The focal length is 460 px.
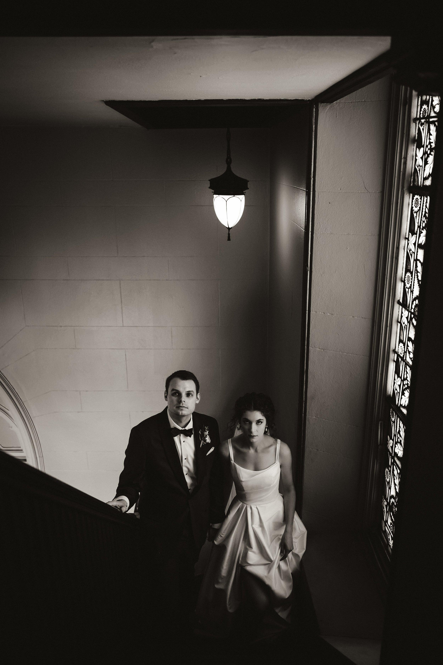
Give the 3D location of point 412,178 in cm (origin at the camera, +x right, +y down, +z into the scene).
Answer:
(97, -79, 233)

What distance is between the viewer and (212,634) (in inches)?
108

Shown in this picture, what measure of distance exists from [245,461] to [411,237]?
1.60 meters

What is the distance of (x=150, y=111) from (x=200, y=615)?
11.0 ft

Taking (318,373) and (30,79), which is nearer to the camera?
(30,79)

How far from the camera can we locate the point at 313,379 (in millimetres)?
2949

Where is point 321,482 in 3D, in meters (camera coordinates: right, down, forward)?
(0.68, 1.02, 3.10)

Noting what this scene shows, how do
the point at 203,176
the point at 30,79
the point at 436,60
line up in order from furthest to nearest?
the point at 203,176
the point at 30,79
the point at 436,60

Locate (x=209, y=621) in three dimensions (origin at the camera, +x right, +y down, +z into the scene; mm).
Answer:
(-73, 1749, 2760)

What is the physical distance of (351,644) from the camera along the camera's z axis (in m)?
2.45

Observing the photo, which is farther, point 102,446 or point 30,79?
point 102,446

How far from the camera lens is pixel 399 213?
244cm

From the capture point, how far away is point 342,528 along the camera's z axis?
10.3ft

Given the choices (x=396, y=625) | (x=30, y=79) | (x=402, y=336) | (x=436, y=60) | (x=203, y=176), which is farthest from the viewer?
(x=203, y=176)

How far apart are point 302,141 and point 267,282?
66.2 inches

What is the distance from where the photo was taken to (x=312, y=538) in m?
3.15

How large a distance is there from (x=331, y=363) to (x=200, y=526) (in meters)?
1.30

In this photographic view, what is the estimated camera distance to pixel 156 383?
15.0 feet

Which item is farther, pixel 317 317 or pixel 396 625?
pixel 317 317

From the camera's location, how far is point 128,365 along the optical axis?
4547 mm

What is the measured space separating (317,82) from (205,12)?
110 cm

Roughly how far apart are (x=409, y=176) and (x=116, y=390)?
10.9 feet

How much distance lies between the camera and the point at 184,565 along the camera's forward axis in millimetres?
2830
